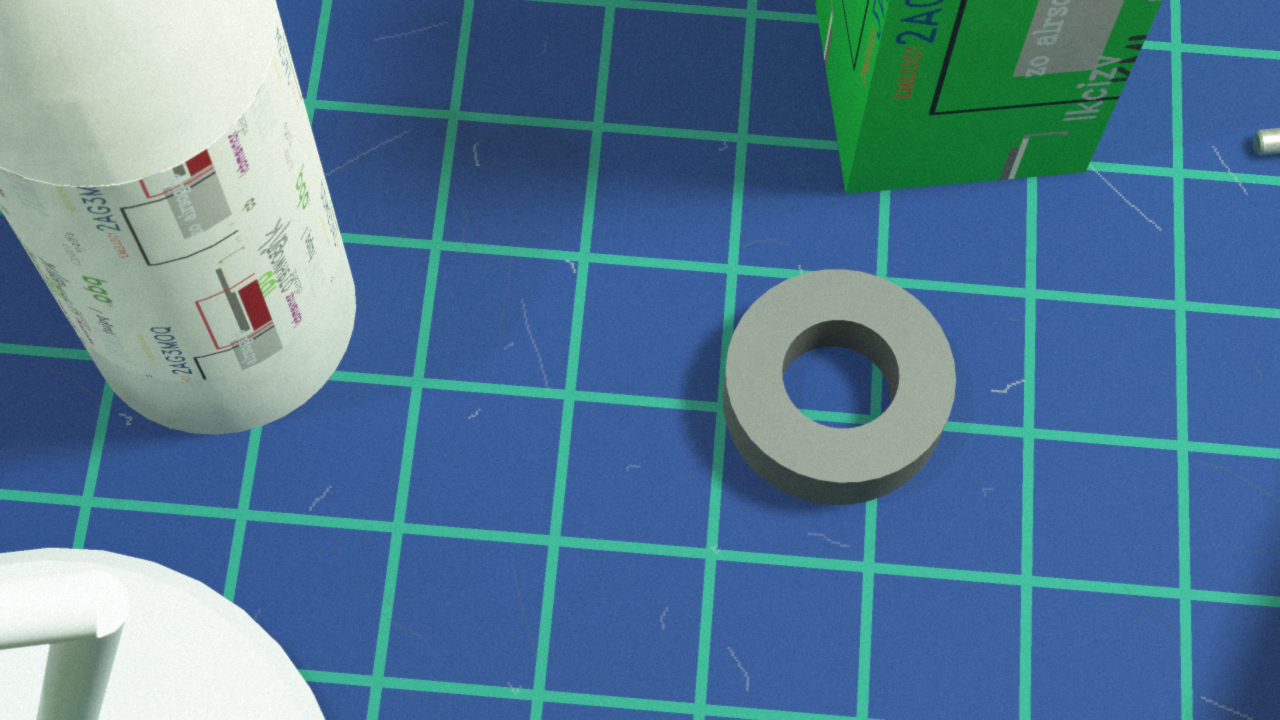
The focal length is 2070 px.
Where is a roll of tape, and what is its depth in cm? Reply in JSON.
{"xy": [860, 328], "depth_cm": 57.4}
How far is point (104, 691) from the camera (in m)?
0.388
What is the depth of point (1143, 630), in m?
0.558
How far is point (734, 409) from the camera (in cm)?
56.1
